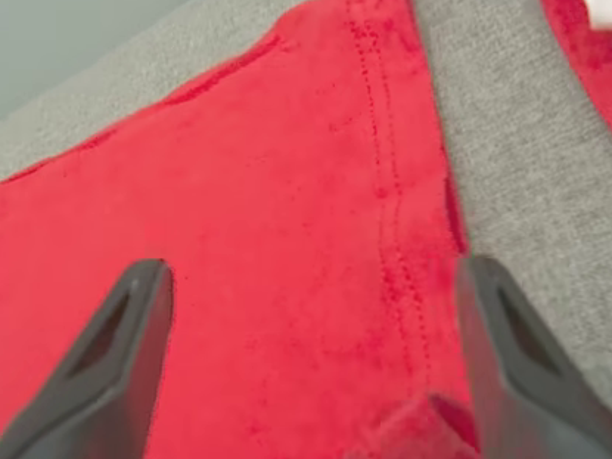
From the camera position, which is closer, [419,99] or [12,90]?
[419,99]

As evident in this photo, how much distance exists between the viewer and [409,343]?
0.477 feet

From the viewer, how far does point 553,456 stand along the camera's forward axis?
74 millimetres

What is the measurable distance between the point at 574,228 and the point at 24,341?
157 mm

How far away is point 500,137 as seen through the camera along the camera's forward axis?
16.5cm

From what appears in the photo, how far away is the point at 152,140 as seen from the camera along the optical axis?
23.1cm

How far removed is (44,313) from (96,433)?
14.7cm

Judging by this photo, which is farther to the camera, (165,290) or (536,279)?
(536,279)

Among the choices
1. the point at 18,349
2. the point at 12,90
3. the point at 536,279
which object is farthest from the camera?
the point at 12,90

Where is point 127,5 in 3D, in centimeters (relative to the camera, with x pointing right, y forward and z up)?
(-15.0, 60.8, 18.9)

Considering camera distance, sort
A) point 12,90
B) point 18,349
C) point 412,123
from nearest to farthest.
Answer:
point 412,123 < point 18,349 < point 12,90

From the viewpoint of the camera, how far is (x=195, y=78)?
0.771ft

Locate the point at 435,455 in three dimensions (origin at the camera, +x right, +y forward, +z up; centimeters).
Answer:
(2.2, 12.3, -3.8)

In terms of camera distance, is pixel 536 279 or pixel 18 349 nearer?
pixel 536 279

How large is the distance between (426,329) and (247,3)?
0.554 feet

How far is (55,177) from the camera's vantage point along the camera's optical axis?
25.0 centimetres

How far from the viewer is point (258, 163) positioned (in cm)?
19.8

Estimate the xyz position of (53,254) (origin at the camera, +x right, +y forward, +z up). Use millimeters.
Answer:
(-79, 229, -8)

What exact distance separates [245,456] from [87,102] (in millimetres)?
192

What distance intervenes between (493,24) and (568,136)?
0.145ft

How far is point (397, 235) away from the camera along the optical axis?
0.159 m

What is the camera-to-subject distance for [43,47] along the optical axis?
62.6 centimetres
